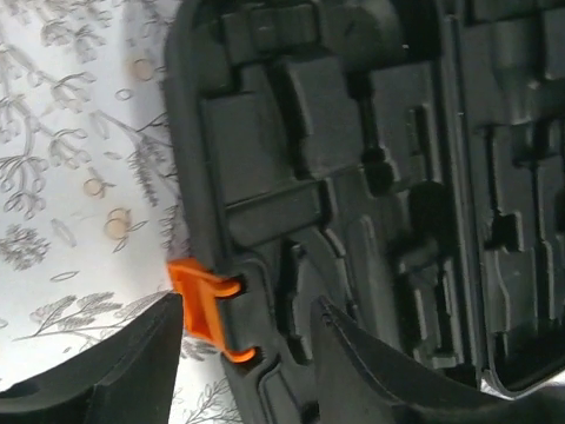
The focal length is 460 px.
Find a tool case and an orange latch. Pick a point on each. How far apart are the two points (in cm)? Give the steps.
Tool case: pixel (392, 139), depth ≈ 21.9 cm
Orange latch: pixel (199, 287), depth ≈ 19.4 cm
Difference in the image plane ≈ 11.3 cm
Depth difference = 21.9 − 19.4 = 2.5 cm
Total distance = √(difference in the image plane² + depth difference²) = √(11.3² + 2.5²) = 11.6 cm
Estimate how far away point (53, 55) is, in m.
0.18
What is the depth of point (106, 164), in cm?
19.4
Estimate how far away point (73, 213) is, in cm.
19.2
